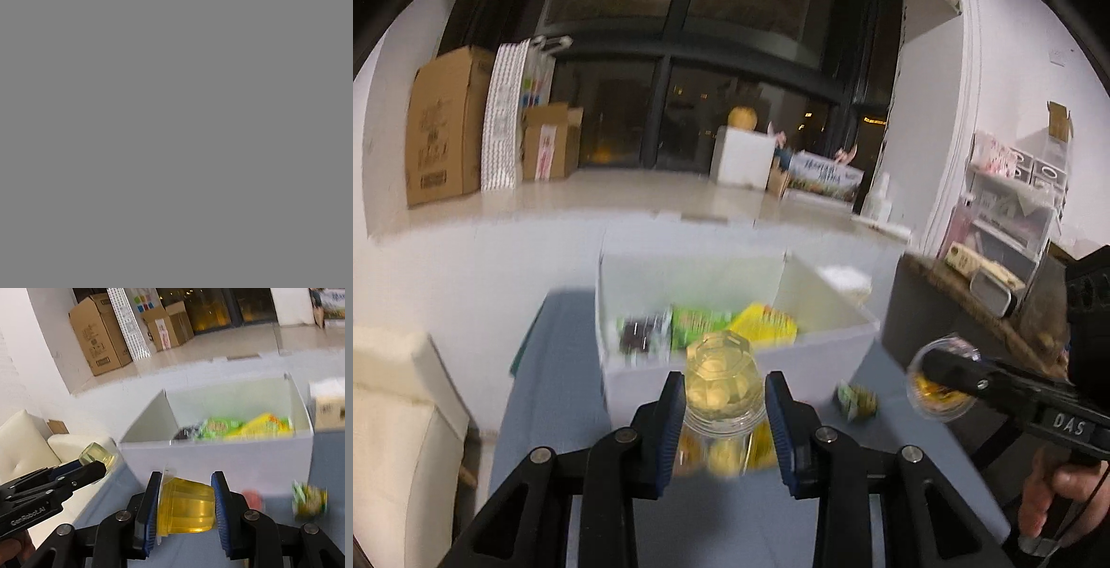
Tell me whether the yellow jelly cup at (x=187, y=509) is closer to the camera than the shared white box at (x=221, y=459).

yes

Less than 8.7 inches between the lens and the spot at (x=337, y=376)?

no

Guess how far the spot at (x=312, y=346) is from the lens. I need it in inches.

15.2 inches

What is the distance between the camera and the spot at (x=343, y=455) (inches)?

10.0 inches

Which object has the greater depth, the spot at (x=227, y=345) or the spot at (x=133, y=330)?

the spot at (x=133, y=330)

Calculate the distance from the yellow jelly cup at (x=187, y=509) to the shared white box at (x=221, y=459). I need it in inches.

6.0 inches

